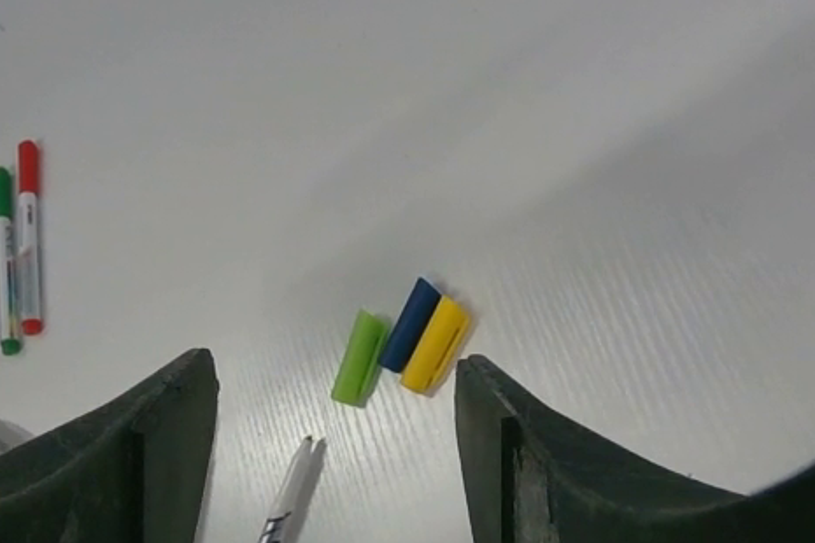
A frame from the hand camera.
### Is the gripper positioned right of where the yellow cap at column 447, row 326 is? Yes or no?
No.

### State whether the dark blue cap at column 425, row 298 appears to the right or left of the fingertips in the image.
Right.

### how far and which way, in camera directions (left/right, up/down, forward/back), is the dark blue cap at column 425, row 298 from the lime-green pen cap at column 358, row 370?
Right: 1.1 inches, up: 1.2 inches, back: 0.3 inches.

